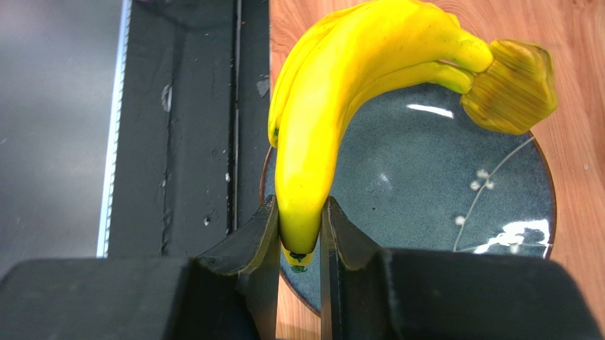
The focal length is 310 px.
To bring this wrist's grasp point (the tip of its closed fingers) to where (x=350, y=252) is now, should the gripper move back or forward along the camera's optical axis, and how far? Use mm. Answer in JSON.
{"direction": "back", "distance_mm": 69}

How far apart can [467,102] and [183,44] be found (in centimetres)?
26.9

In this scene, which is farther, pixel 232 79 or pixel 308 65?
pixel 232 79

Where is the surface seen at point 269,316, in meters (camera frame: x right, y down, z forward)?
(-0.009, 0.046, 0.095)

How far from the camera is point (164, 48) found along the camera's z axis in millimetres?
314

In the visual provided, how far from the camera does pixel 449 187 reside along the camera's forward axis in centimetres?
23.7

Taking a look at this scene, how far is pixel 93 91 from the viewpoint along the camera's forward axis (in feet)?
1.047

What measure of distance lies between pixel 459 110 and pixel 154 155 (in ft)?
0.895

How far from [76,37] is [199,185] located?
0.235 m

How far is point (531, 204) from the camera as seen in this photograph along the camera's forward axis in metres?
0.215

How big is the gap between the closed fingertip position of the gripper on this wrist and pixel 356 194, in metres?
0.110

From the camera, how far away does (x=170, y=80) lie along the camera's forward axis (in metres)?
0.305

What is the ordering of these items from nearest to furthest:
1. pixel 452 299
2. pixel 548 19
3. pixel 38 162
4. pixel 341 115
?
pixel 452 299 → pixel 341 115 → pixel 548 19 → pixel 38 162

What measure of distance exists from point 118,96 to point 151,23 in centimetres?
8.6

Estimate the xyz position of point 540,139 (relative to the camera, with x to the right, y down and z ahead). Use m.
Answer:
(0.194, -0.024, 0.241)

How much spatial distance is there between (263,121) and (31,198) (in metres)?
0.250

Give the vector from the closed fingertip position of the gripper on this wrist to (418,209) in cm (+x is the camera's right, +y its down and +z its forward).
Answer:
(9.4, 1.5, 8.9)

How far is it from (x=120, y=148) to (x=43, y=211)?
3.98 inches

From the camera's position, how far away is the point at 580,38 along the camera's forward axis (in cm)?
25.1

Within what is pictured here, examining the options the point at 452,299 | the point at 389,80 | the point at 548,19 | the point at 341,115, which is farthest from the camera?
the point at 548,19

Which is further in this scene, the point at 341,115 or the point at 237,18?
the point at 237,18

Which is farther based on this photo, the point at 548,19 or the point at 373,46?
the point at 548,19

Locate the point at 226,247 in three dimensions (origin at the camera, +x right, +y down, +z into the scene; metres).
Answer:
(-0.020, 0.022, 0.085)

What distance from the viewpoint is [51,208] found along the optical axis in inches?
11.81

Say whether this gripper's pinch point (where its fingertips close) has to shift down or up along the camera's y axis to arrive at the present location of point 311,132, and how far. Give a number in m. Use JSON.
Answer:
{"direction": "up", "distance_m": 0.032}

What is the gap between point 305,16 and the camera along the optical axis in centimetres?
29.9

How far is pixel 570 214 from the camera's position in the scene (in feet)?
0.748
